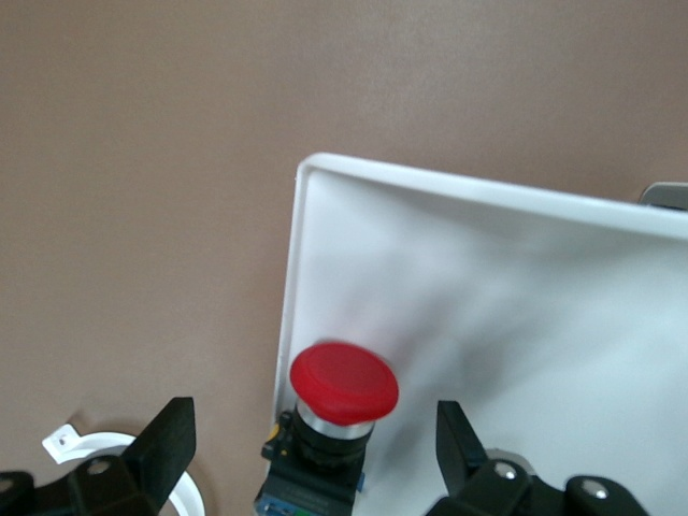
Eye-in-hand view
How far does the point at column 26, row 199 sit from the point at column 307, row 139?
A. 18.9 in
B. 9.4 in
B. 9.4 in
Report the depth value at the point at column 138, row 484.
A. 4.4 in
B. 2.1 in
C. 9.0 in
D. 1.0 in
A. 4.4 in
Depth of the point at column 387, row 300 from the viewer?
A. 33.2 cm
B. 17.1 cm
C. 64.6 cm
B. 17.1 cm
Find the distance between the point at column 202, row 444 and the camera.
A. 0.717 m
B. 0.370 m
B. 0.370 m
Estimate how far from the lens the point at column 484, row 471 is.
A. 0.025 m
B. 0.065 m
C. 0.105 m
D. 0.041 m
C. 0.105 m
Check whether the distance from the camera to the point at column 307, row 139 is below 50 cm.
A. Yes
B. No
A. Yes
